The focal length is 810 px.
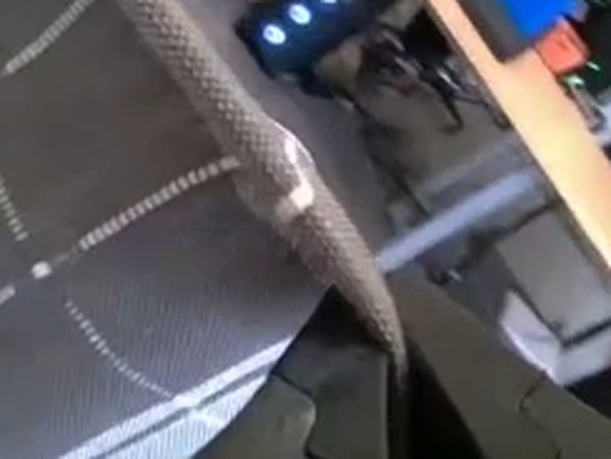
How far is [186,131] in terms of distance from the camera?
0.371ft

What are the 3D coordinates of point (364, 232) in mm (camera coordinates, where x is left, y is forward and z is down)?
(-212, 2939, 6)

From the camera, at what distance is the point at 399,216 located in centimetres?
320.9

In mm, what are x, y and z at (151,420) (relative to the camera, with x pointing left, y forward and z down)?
(24, 128, 29)

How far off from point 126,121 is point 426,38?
150.61 inches

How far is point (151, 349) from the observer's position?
0.410 feet

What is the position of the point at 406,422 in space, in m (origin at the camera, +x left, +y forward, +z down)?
(-0.011, 0.091, 0.021)

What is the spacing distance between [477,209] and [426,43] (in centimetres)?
144.1

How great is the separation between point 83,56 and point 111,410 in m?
0.055

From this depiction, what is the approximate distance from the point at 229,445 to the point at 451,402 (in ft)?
0.074

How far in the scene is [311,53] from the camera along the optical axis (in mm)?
2960

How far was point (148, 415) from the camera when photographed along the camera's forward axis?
0.128m

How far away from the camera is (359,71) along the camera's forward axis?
3616 mm

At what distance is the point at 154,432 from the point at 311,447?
73 millimetres

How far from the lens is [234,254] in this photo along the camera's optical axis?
0.382 ft

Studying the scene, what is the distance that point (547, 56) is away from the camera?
296.7 centimetres

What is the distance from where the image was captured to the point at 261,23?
2905mm

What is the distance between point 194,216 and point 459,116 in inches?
161.06
